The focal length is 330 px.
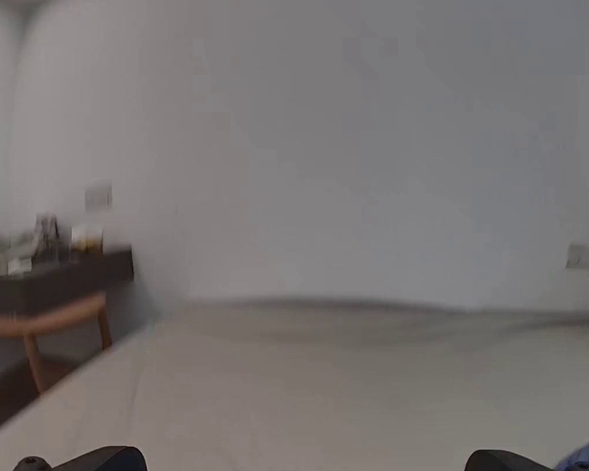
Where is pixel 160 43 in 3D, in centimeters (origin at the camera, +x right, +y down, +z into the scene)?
(-60.3, -90.9, 130.9)

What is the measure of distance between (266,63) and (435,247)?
98.9 cm

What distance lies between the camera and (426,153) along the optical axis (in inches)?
46.40

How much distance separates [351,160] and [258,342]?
74.4cm

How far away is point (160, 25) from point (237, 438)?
5.453ft

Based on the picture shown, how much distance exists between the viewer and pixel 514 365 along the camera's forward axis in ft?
2.326

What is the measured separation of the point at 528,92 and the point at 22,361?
299.6cm

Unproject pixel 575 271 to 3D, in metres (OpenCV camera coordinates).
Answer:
(1.215, 0.094, 1.094)

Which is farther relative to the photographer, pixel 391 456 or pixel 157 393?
pixel 157 393

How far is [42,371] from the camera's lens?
0.780 metres

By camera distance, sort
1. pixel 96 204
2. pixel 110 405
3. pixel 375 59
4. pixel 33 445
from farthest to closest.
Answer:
pixel 96 204, pixel 375 59, pixel 110 405, pixel 33 445

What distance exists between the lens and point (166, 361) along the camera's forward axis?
2.682 ft

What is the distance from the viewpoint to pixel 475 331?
96.2 cm

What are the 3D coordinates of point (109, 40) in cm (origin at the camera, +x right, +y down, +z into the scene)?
(-91.9, -103.3, 135.0)

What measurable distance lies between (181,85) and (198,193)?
1.606 ft

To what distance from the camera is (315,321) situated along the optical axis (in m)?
1.104

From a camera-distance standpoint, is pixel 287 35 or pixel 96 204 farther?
pixel 96 204

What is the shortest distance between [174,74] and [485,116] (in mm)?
1279

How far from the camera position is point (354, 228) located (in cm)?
125.0

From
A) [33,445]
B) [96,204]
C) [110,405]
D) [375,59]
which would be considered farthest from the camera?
[96,204]

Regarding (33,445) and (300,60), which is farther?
(300,60)

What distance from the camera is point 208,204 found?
4.398 feet

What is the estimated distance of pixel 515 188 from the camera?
1.125 metres
